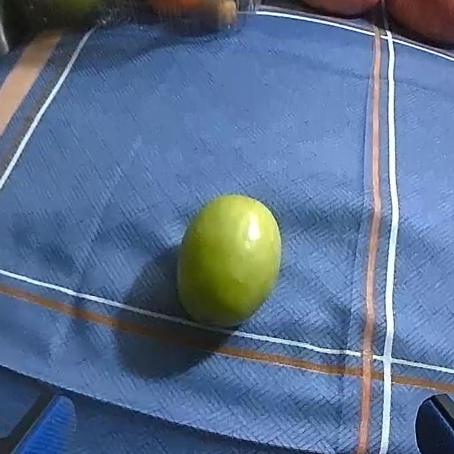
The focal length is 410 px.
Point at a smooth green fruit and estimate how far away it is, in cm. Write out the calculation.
Position in the image: (229, 251)
Edge pixels: (218, 325), (240, 195)
Size in pixels = √((240 − 218)² + (325 − 195)²) = 132 px
Actual size ≈ 4.9 cm
Depth = focal length × actual size ÷ size in pixels = 410 × 4.9 ÷ 132 = 15.2 cm
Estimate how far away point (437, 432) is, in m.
0.092
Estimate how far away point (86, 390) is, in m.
0.154
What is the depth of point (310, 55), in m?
0.231
